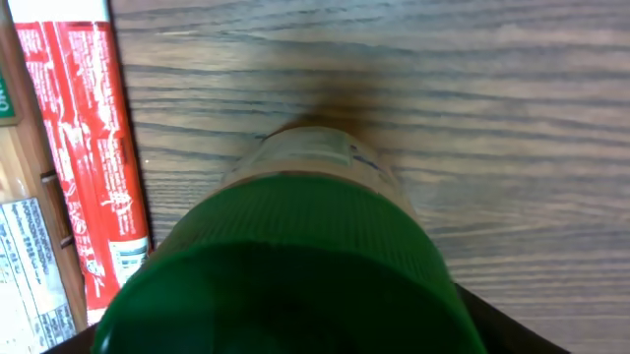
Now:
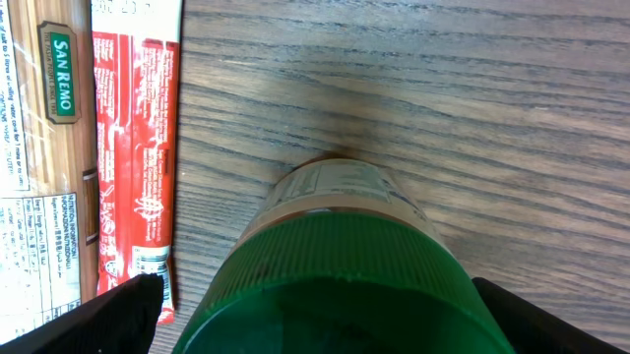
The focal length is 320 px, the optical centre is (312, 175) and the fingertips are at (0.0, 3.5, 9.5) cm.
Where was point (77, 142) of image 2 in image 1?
[26, 144]
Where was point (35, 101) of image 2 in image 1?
out of view
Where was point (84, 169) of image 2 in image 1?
[41, 172]
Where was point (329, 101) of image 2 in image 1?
[280, 58]
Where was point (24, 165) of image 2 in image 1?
out of view
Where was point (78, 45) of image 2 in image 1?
[2, 41]
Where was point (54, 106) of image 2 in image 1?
out of view
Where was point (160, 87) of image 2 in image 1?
[100, 72]
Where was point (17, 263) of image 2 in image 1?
out of view
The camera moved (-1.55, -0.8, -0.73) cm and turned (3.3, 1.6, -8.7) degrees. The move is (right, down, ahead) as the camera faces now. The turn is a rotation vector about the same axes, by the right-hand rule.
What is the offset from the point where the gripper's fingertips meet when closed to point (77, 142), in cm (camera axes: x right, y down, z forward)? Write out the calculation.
In image 1: (26, 144)
Lens distortion: small
Corrected for the turn = (26, 144) rotated by (-3.3, -1.6, 8.7) degrees = (19, 118)
Parallax in x = 19 - 77 = -58 px
Pixels from centre = 19 - 312 = -293 px
Depth = (focal length * move right - pixels from centre * move ahead) / parallax = (320 * (-1.55) - (-293) * (-0.73)) / (-58) = (-496 - 213.89) / (-58) = -709.89 / (-58) = 12.2 cm
Right of the camera = (x - centre x) * depth / focal length = (77 - 312) * 12.2 / 320 = -9.0 cm
Down from the camera = (y - centre y) * depth / focal length = (142 - 175) * 12.2 / 320 = -1.3 cm
Offset = (right, down, depth) - fingertips = (-9.0, -1.3, 12.2) - (0.0, 3.5, 9.5) = (-9.0, -4.8, 2.7) cm
Between the fingers? no
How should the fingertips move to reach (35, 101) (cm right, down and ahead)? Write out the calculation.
In image 1: out of view, so can't triangulate
Estimated depth ~ 10.6 cm
Right of the camera = (x - centre x) * depth / focal length = (35 - 312) * 10.6 / 320 = -9.2 cm
Down from the camera = (y - centre y) * depth / focal length = (101 - 175) * 10.6 / 320 = -2.5 cm
Offset = (right, down, depth) - fingertips = (-9.2, -2.5, 10.6) - (0.0, 3.5, 9.5) = (-9.2, -6.0, 1.1) cm
Between the fingers? no
